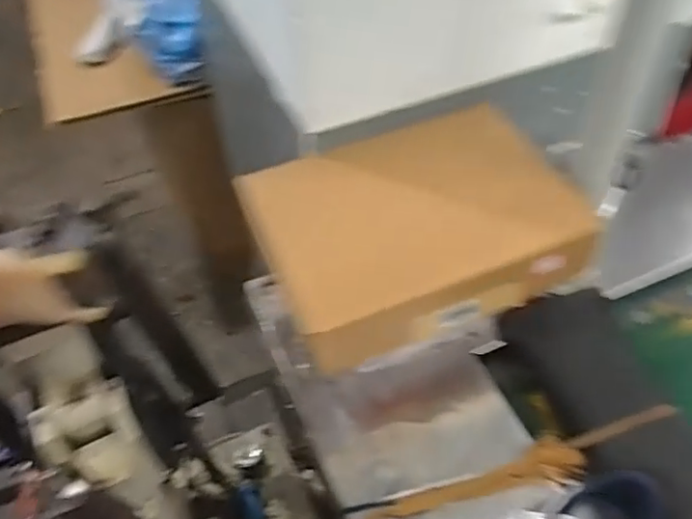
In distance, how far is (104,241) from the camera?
52.9 centimetres

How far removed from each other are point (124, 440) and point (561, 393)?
0.545 meters

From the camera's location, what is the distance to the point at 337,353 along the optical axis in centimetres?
60.4

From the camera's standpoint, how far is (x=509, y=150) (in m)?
0.781

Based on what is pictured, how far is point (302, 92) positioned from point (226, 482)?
798 millimetres

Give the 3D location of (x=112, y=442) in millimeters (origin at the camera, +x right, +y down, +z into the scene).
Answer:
(-266, 208, 679)

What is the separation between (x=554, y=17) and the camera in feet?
2.466

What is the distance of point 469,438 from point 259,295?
1.144 ft

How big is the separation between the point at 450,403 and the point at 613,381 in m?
0.236

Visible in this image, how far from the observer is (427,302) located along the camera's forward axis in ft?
2.021

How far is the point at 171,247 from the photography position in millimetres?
1987

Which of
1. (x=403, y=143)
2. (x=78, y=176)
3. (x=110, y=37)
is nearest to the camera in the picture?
(x=403, y=143)

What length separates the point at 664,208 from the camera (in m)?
1.067

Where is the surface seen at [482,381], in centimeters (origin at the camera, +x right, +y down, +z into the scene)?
(18.1, 16.3, 79.6)

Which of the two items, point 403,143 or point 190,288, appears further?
point 190,288

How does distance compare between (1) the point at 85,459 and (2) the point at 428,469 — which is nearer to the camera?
(1) the point at 85,459

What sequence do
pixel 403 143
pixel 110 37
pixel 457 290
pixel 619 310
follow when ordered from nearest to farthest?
pixel 457 290 < pixel 403 143 < pixel 619 310 < pixel 110 37

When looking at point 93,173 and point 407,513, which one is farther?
point 93,173

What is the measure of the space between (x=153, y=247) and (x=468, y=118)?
146.8 centimetres

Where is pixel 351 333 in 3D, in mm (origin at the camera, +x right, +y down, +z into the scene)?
(6, 75, 603)

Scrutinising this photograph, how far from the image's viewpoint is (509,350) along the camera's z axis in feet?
2.673

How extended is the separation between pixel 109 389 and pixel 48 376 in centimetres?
7.0

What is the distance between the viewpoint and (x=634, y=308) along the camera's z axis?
2.886 ft
